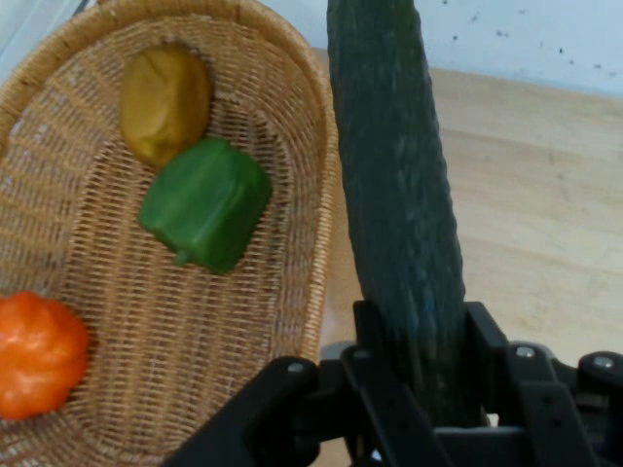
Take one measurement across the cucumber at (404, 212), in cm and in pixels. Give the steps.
Actual span ≈ 3.1 cm
Opposite edges: (349, 222), (452, 205)
Span in pixels = √((452 − 349)² + (222 − 205)²) = 104 px
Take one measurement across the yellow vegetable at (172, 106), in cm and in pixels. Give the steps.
Actual span ≈ 6.3 cm
Opposite edges: (120, 106), (209, 106)
Span in pixels = 209 − 120 = 89 px
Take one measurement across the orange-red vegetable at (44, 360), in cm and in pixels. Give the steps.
Actual span ≈ 7.3 cm
Opposite edges: (44, 299), (44, 413)
Span in pixels = 413 − 299 = 114 px
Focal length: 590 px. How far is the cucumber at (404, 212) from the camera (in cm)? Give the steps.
Depth = focal length × actual span / span in pixels = 590 × 3.1 / 104 = 17.6 cm
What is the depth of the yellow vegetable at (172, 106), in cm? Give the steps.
Depth = focal length × actual span / span in pixels = 590 × 6.3 / 89 = 41.8 cm
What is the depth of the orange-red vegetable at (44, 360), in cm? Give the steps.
Depth = focal length × actual span / span in pixels = 590 × 7.3 / 114 = 37.8 cm
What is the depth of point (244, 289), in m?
0.410
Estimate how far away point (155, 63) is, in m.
0.409
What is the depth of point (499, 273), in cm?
37.7
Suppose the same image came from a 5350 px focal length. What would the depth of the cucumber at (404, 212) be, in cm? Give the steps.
Depth = focal length × actual span / span in pixels = 5350 × 3.1 / 104 = 159.5 cm
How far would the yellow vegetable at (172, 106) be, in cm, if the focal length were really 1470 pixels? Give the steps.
Depth = focal length × actual span / span in pixels = 1470 × 6.3 / 89 = 104.1 cm
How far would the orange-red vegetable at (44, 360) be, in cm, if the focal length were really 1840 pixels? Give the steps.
Depth = focal length × actual span / span in pixels = 1840 × 7.3 / 114 = 117.8 cm
